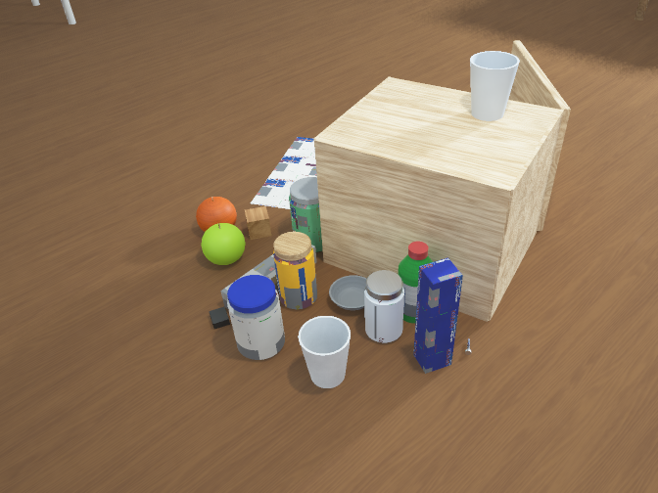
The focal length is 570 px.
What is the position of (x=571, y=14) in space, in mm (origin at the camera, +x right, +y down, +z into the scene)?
(853, -818, 2019)

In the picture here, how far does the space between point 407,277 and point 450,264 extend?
12.3 cm

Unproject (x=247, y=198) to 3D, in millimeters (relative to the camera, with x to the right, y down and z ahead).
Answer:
(-177, -105, 1244)

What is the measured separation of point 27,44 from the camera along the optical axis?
2.084 m

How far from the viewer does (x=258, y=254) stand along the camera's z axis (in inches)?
43.08

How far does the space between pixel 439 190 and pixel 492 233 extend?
0.321ft

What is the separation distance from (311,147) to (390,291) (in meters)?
0.650

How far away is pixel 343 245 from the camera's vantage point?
101.1 cm

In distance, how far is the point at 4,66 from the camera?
193.1 cm

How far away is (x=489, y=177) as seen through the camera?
79.6 cm

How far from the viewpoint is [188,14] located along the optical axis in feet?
7.396

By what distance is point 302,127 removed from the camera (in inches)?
58.23

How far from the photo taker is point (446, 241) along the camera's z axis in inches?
34.65

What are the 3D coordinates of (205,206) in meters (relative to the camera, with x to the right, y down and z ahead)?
(-0.239, -0.077, 1.106)

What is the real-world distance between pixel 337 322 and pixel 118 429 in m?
0.345

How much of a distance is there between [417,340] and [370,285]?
0.108m

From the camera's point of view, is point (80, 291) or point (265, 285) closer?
point (265, 285)

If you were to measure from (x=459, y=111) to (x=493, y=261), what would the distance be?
0.269 metres

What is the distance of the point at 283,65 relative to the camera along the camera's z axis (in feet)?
5.924
